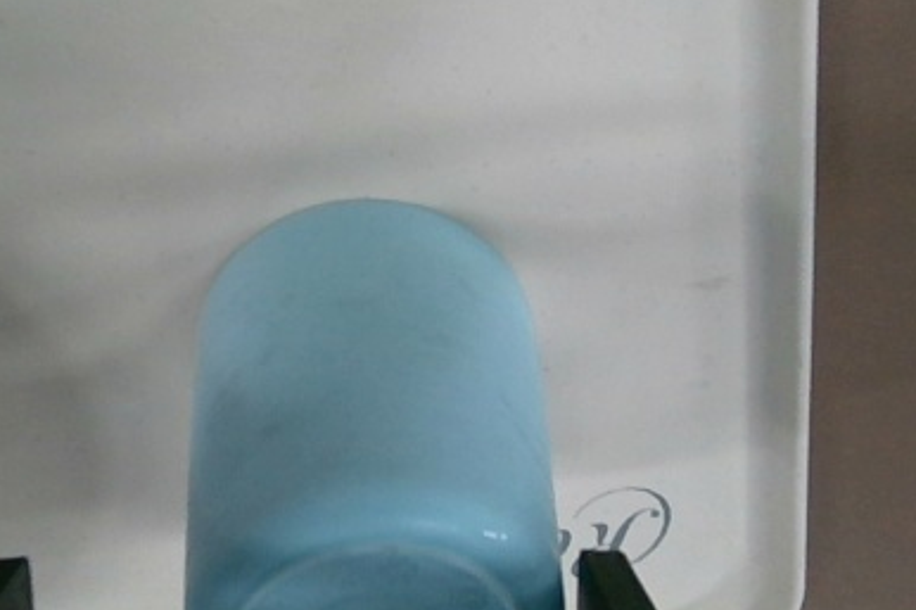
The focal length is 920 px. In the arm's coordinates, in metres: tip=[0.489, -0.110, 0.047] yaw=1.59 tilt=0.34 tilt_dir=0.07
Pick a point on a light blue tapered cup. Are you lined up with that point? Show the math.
Light blue tapered cup: pixel (376, 511)
Where the gripper would land: (310, 571)
Error right in the image ≈ 0.012 m
Error up in the image ≈ 0.038 m
Image right, in the arm's axes = (cos(yaw), sin(yaw)) = (cos(1.59), sin(1.59)) = (-0.019, 1.000)
Image up, in the arm's axes = (-sin(yaw), cos(yaw)) = (-1.000, -0.019)
Move = error right · image right + error up · image up = 0.012 · (-0.019, 1.000) + 0.038 · (-1.000, -0.019) = (-0.038, 0.011) m
Target = tip + move = (0.489, -0.110) + (-0.038, 0.011) = (0.451, -0.099) m
Distance to move = √((-0.038)² + 0.011²) = 0.040 m
Lined up (within 0.02 m)? 0.040 ≥ 0.02, so no
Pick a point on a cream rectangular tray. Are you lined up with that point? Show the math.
Cream rectangular tray: pixel (649, 46)
Where the gripper would land: (310, 571)
Error right in the image ≈ 0.069 m
Error up in the image ≈ 0.081 m
Image right, in the arm's axes = (cos(yaw), sin(yaw)) = (cos(1.59), sin(1.59)) = (-0.019, 1.000)
Image up, in the arm's axes = (-sin(yaw), cos(yaw)) = (-1.000, -0.019)
Move = error right · image right + error up · image up = 0.069 · (-0.019, 1.000) + 0.081 · (-1.000, -0.019) = (-0.082, 0.067) m
Target = tip + move = (0.489, -0.110) + (-0.082, 0.067) = (0.407, -0.043) m
Distance to move = √((-0.082)² + 0.067²) = 0.106 m
Lined up (within 0.02 m)? 0.106 ≥ 0.02, so no
